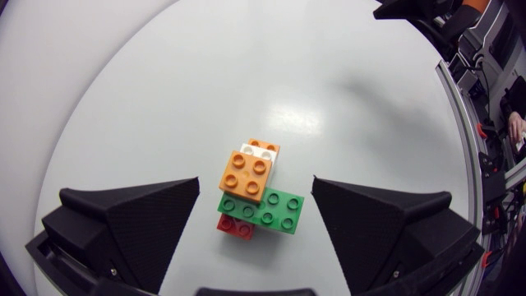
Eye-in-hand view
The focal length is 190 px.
Determine whether the orange brick near <245, 176> is narrower than 0.02 m.

no

i need the depth for the orange brick near <245, 176>

0.131 m

Estimate, in the real 3D scene, the distance from the green brick near <274, 214> to the orange brick near <245, 176>.

0.039 m

Looking at this photo, what's the depth of the green brick near <274, 214>?

0.134 m

